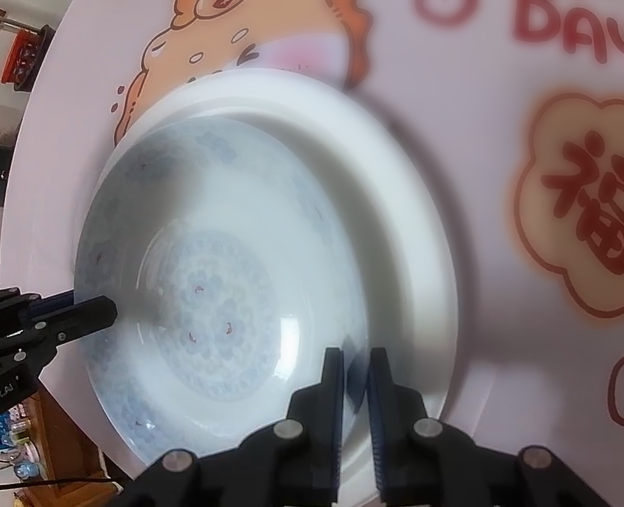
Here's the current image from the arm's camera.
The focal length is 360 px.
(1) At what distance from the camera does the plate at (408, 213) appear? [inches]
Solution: 4.6 inches
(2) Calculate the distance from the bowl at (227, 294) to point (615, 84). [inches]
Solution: 8.0 inches
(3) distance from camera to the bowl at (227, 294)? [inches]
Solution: 6.4 inches
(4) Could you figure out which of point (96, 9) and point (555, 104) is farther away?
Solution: Point (96, 9)
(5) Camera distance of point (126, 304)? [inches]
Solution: 7.5 inches
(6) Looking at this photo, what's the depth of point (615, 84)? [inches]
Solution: 3.9 inches
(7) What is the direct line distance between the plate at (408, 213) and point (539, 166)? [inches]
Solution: 2.3 inches
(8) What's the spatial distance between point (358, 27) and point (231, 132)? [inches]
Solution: 3.2 inches
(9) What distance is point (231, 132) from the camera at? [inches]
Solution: 5.5 inches
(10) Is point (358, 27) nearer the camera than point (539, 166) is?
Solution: No
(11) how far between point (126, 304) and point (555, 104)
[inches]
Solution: 9.5 inches
